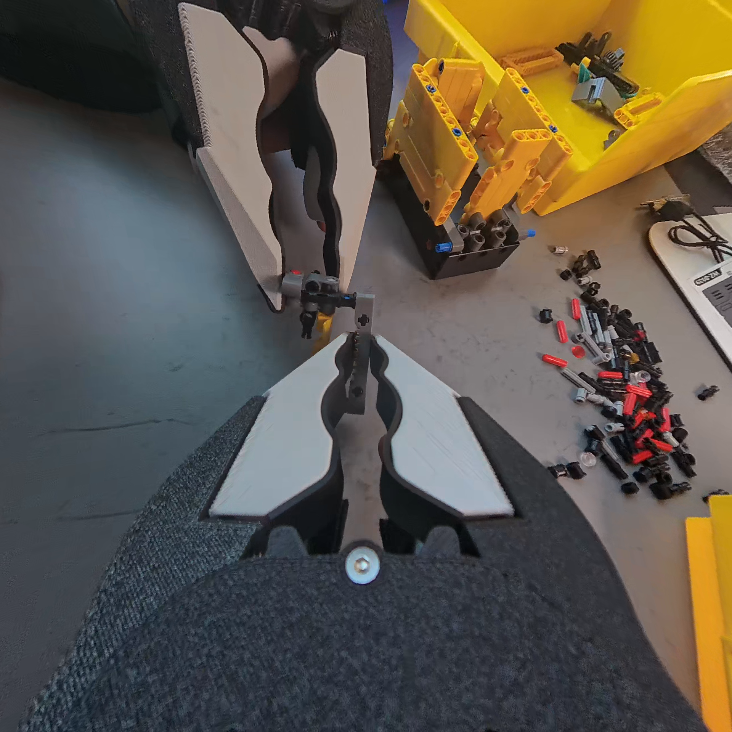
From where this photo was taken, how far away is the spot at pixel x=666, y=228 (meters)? 0.277 m
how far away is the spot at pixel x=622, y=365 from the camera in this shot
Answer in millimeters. 211 mm
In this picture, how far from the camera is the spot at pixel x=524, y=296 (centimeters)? 22.0 cm
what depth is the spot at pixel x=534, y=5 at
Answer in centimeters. 29.9 cm
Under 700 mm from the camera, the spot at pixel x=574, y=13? Yes
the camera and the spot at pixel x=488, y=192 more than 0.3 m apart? No
